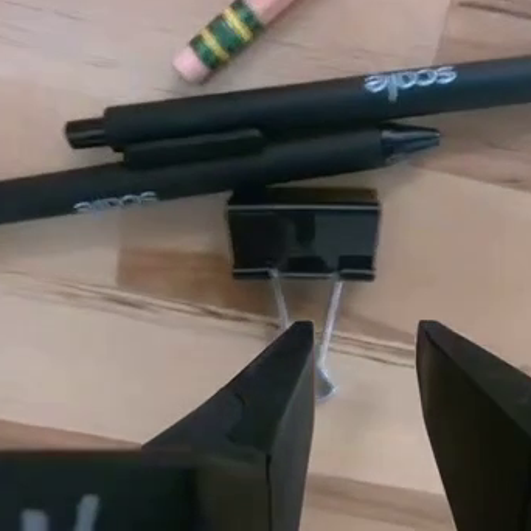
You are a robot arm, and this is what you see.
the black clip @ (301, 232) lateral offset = 16 mm to the left
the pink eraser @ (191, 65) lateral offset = 39 mm to the left
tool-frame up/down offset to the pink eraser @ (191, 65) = 56 mm up
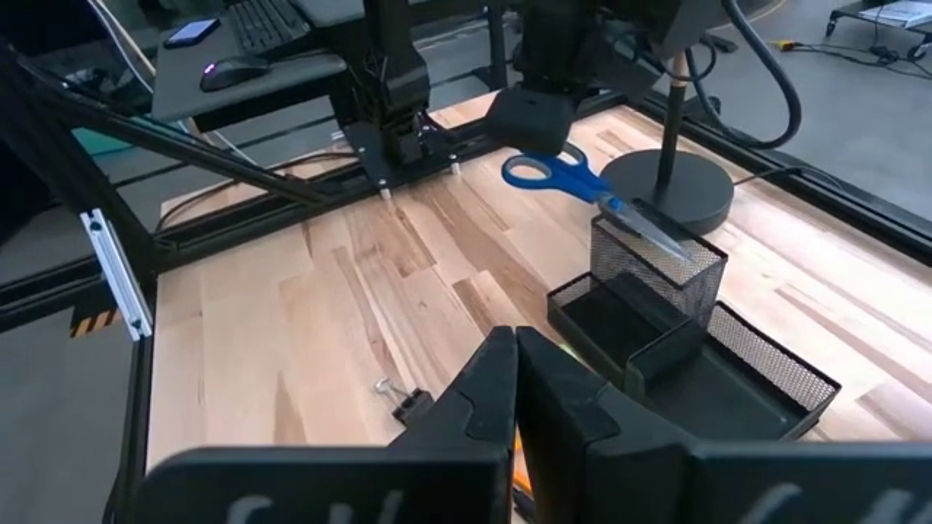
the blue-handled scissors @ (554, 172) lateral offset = 59 mm to the right
